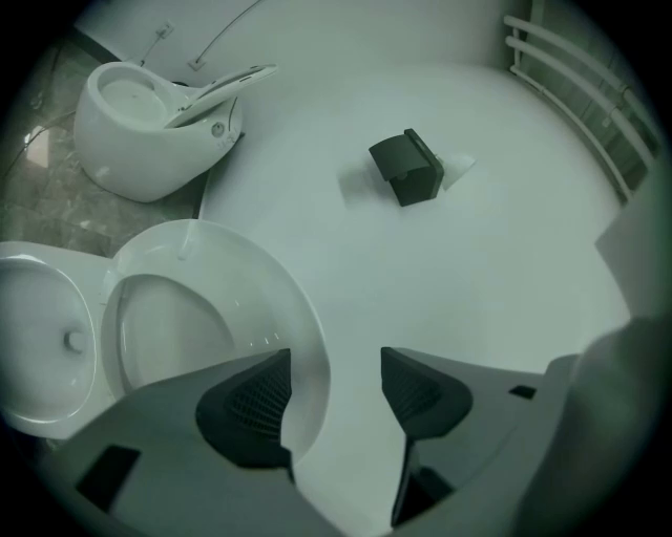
Can the camera see the black fixture right now? Reply YES or NO.
YES
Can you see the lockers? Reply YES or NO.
NO
